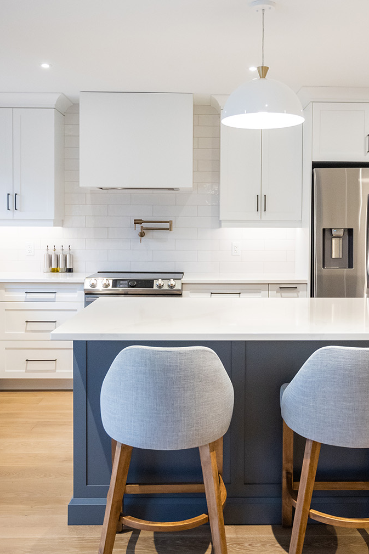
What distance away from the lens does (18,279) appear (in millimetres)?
4245

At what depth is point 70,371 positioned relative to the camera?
4331 millimetres

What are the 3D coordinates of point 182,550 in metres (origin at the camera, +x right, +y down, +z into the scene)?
(-0.01, 1.08, 2.15)

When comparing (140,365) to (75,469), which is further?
(75,469)

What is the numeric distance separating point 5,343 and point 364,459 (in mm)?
2997

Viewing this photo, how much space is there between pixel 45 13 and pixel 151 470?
2.25 metres

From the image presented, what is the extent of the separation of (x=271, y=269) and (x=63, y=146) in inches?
84.3

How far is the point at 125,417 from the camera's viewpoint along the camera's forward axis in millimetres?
1841

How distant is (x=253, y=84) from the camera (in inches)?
88.3

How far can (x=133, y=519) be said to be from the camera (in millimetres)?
1981

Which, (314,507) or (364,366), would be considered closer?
(364,366)

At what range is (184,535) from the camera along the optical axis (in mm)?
2254

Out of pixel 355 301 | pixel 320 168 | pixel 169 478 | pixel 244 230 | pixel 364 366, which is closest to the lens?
pixel 364 366

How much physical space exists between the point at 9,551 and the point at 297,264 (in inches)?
123

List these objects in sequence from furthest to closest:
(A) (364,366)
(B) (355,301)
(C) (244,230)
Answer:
(C) (244,230), (B) (355,301), (A) (364,366)

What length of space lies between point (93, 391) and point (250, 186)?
256cm

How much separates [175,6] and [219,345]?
1.63 m

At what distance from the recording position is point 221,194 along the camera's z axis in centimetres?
437

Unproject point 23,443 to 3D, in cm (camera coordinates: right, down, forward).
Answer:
(-96, 100, 332)

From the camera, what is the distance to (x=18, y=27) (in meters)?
2.86

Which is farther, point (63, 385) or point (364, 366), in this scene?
point (63, 385)

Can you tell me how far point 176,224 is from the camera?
474 cm

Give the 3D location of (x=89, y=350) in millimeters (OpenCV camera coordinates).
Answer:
(-406, 311, 2314)
